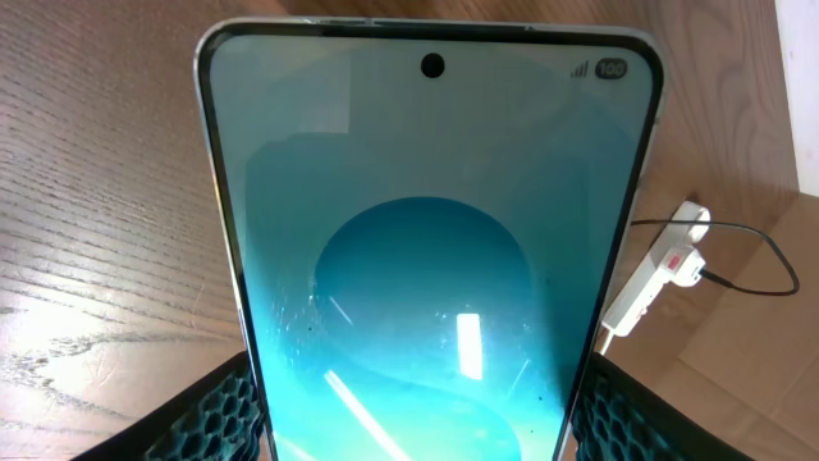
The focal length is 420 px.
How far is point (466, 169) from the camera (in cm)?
6.9
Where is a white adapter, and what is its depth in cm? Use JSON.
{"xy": [672, 263], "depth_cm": 52.9}
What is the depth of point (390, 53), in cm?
6.2
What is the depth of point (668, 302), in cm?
71.2
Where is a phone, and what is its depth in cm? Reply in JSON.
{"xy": [430, 147], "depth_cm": 6.8}
